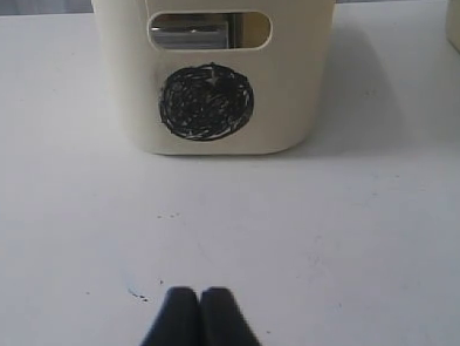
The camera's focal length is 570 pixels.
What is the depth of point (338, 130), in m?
0.467
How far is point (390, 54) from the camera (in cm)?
57.5
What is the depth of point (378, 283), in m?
0.331
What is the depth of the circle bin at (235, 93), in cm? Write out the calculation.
Physical span ≈ 15.7 cm
Edges: (101, 37), (329, 37)
Span in pixels = 329 - 101 = 228 px
Depth = focal length × physical span / span in pixels = 570 × 15.7 / 228 = 39.2 cm
